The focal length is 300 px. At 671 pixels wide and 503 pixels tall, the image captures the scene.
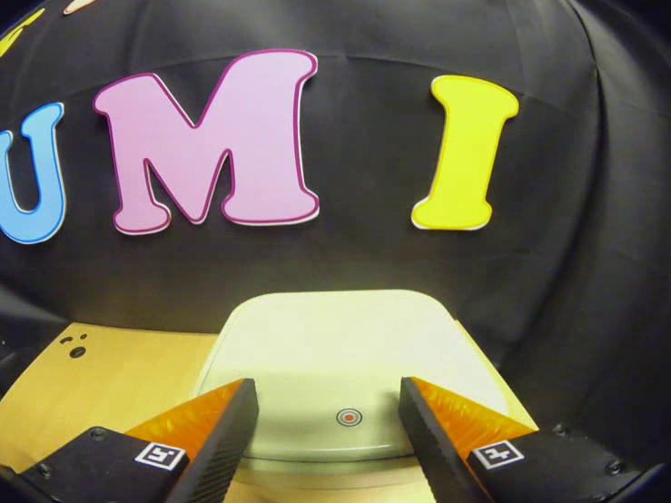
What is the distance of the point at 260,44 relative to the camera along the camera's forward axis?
0.951ft

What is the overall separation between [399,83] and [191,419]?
1.475ft

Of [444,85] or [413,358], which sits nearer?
[413,358]

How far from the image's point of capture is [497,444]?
65 mm

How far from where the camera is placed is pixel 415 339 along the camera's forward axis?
0.21 m

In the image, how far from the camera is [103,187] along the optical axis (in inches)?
14.00

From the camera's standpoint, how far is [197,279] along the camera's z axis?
479 mm

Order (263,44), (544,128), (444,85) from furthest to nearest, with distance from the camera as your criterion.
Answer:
(544,128), (444,85), (263,44)

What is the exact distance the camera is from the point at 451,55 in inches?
12.30

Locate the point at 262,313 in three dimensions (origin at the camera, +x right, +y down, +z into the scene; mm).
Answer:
(-67, 65, 256)

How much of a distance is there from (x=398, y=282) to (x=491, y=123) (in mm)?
357

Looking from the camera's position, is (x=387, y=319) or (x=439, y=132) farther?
(x=439, y=132)

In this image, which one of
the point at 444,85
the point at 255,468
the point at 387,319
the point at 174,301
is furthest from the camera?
the point at 174,301

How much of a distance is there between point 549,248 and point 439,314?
0.46 metres

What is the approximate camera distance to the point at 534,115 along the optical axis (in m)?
0.36

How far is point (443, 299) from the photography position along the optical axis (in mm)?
552

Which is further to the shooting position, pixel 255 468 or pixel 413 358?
pixel 413 358

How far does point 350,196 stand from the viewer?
0.42 meters

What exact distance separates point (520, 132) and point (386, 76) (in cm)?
25.0

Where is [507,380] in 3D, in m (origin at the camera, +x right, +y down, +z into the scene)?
(0.491, 0.410, 0.643)

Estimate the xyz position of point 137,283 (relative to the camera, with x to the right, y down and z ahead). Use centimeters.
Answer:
(-39.0, 6.9, 47.5)

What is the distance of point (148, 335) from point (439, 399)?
720mm

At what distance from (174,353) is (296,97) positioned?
2.015 feet
